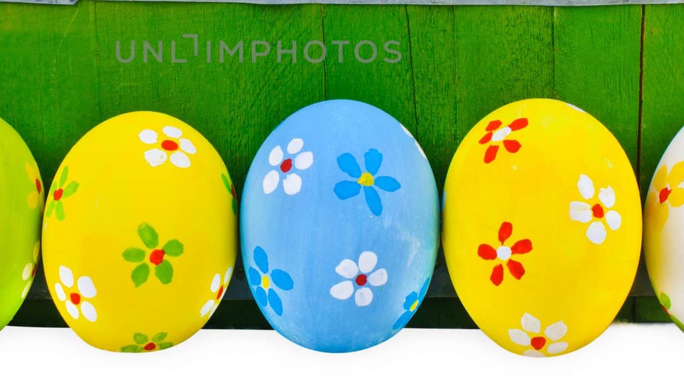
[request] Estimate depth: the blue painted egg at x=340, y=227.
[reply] 245 mm
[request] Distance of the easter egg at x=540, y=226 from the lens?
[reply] 243 mm
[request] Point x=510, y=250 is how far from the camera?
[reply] 245 mm
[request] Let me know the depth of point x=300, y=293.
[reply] 247 mm
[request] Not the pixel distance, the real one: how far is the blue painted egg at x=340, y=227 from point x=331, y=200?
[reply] 6 mm
